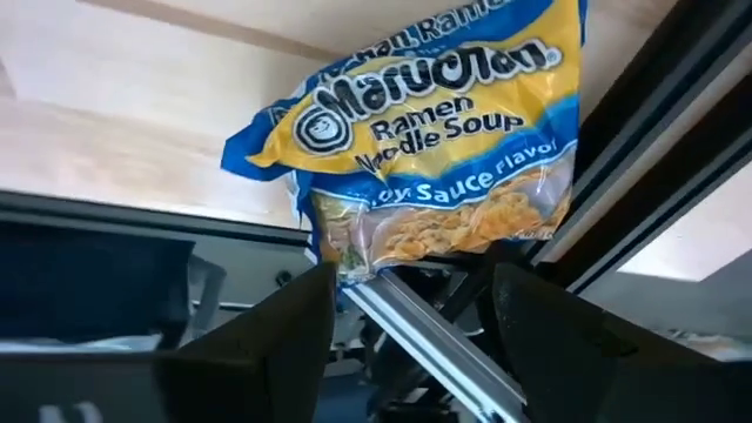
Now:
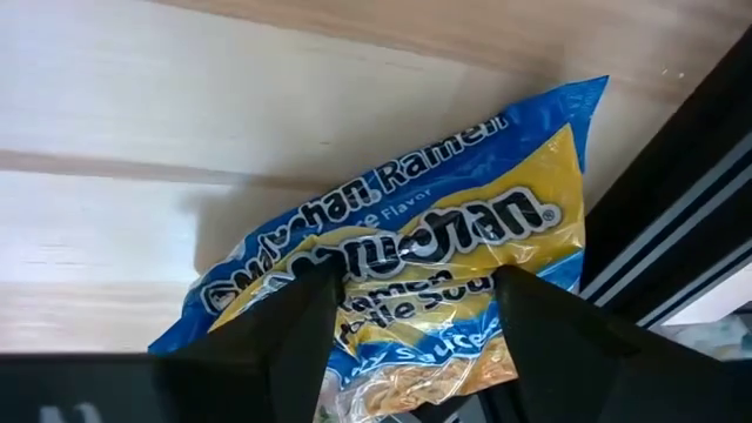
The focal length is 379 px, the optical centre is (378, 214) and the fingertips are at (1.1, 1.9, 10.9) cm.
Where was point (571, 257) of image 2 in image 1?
[567, 105]
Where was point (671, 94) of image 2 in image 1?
[645, 22]
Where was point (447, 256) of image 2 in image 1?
[469, 84]
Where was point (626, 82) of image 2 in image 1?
[611, 2]
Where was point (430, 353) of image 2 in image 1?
[446, 191]
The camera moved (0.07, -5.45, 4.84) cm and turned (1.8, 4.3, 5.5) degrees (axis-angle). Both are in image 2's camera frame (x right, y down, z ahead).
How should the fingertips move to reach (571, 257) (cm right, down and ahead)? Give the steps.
In image 1: (567, 105)
Lens distortion: small
Corrected for the turn = (567, 105) rotated by (-1.8, -4.3, -5.5) degrees = (521, 106)
Shift in y = 106 - 257 = -151 px
Pixels from centre = 106 - 214 = -108 px
Depth = (focal length · move down - pixels from centre · move ahead) / shift = (379 · (-5.45) - (-108) · 4.84) / (-151) = (-2065.55 - (-522.72)) / (-151) = -1542.83 / (-151) = 10.2 cm
Right of the camera = (x - centre x) · depth / focal length = (571 - 378) · 10.2 / 379 = 5.2 cm
Down from the camera = (y - centre y) · depth / focal length = (257 - 214) · 10.2 / 379 = 1.2 cm
Offset = (right, down, depth) - fingertips = (5.2, 1.2, 10.2) - (1.1, 1.9, 10.9) = (4.1, -0.7, -0.7) cm
Between the fingers? maybe
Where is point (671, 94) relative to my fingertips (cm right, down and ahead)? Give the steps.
In image 1: (645, 22)
Lens distortion: small
Corrected for the turn = (645, 22) rotated by (-1.8, -4.3, -5.5) degrees = (583, 23)
Shift in x = 583 - 671 = -88 px
Pixels from centre = 583 - 378 = 205 px
Depth = (focal length · move right - pixels from centre · move ahead) / shift = (379 · 0.07 - 205 · 4.84) / (-88) = (26.53 - 992.2) / (-88) = -965.67 / (-88) = 11.0 cm
Right of the camera = (x - centre x) · depth / focal length = (671 - 378) · 11.0 / 379 = 8.5 cm
Down from the camera = (y - centre y) · depth / focal length = (94 - 214) · 11.0 / 379 = -3.5 cm
Offset = (right, down, depth) - fingertips = (8.5, -3.5, 11.0) - (1.1, 1.9, 10.9) = (7.4, -5.4, 0.1) cm
Between the fingers? no
